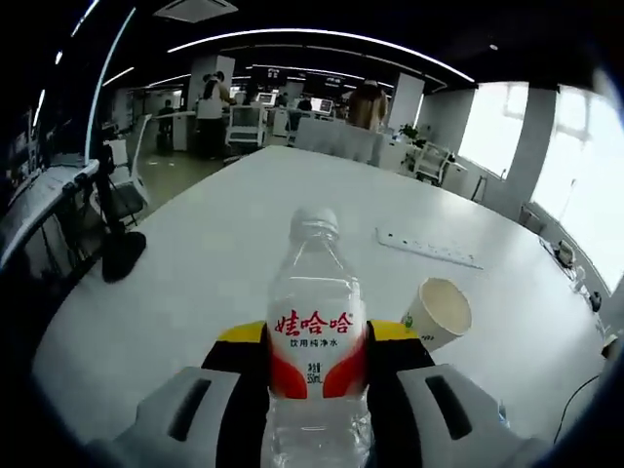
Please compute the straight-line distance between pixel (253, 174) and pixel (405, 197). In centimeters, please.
47.6 cm

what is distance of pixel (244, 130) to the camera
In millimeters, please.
2310 mm

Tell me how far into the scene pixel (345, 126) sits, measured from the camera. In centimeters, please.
92.4 cm

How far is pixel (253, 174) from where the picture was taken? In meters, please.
0.556 m

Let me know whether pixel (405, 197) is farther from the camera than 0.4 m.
Yes

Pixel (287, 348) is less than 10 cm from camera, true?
Yes

